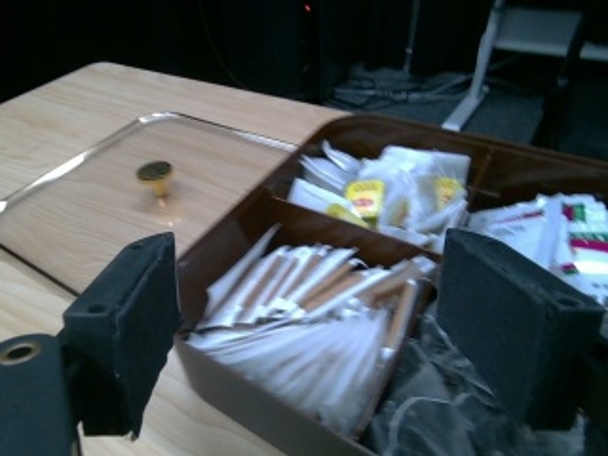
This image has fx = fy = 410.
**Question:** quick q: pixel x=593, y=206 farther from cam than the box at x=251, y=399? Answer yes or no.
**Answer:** yes

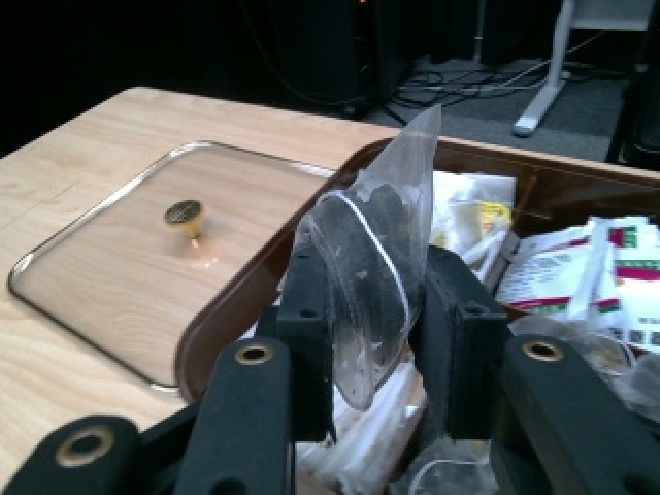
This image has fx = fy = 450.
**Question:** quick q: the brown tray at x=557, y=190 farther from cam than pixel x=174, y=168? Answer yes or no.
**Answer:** no

